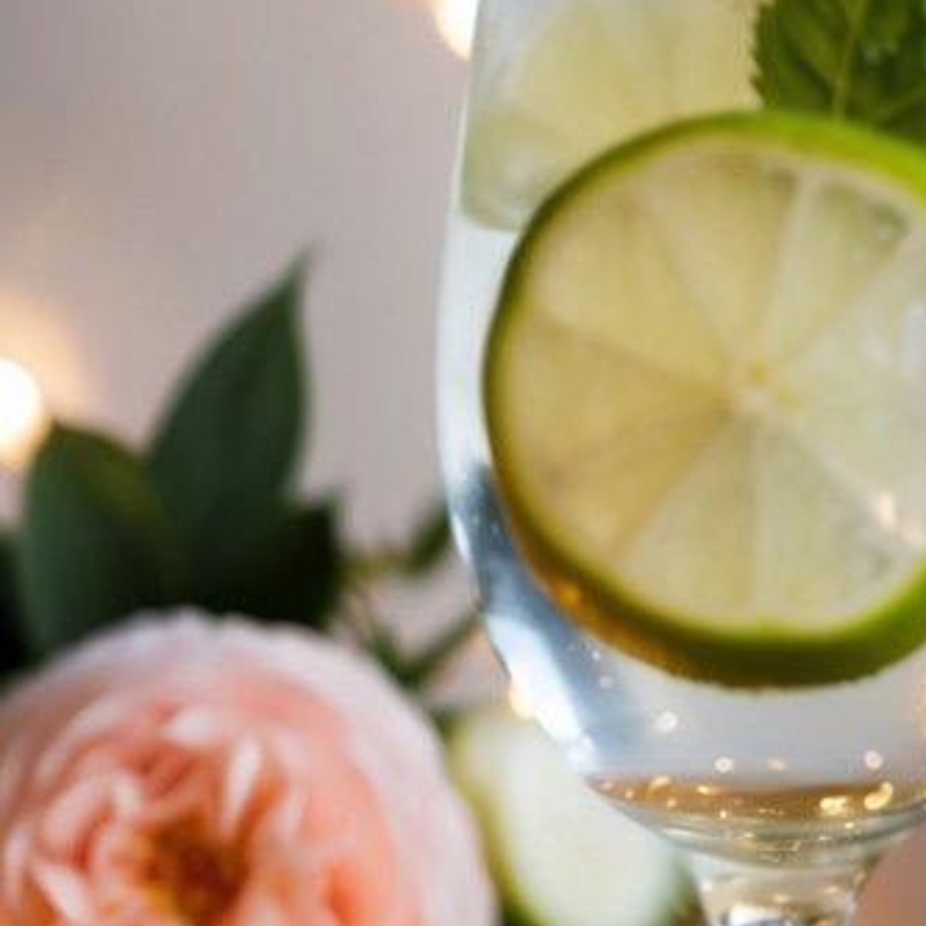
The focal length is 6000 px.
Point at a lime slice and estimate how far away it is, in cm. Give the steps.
Position in the image: (763, 401)
Endpoints: (693, 123), (835, 679)
Apparent size = √((835 - 693)² + (679 - 123)²) = 574 px
Physical size ≈ 5.3 cm
Depth = focal length · physical size / apparent size = 6000 · 5.3 / 574 = 55.4 cm
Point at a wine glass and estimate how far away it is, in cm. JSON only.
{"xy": [780, 421], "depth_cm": 55.9}
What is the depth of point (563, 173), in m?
0.569
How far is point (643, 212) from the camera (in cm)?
55.9
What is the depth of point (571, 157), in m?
0.570
